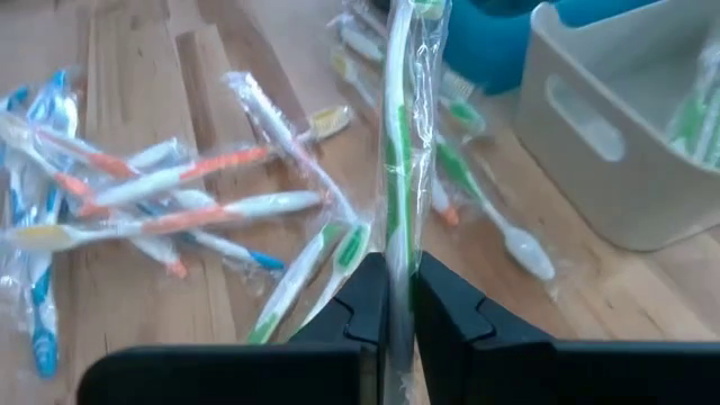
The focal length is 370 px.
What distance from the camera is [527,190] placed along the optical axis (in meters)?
0.229

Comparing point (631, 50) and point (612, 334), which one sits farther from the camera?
point (631, 50)

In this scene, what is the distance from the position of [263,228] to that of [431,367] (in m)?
0.170

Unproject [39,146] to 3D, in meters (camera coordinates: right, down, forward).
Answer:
(-0.230, -0.039, 0.253)

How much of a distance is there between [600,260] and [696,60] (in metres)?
0.191

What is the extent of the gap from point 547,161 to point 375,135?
0.383 feet

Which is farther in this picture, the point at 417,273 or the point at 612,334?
the point at 612,334

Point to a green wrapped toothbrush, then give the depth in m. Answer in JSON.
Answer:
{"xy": [401, 134], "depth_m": 0.106}

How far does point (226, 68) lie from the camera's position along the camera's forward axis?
0.334 metres

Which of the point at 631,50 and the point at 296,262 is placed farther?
the point at 631,50

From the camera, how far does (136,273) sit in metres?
0.222

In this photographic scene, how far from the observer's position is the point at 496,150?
248 mm

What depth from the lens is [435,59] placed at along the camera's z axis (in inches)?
4.68

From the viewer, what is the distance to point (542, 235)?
0.211 metres

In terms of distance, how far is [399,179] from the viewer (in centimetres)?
10.3

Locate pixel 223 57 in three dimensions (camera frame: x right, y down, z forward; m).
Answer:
(-0.137, -0.137, 0.344)

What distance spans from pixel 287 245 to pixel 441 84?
0.168 metres

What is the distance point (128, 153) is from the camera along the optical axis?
28.3 cm
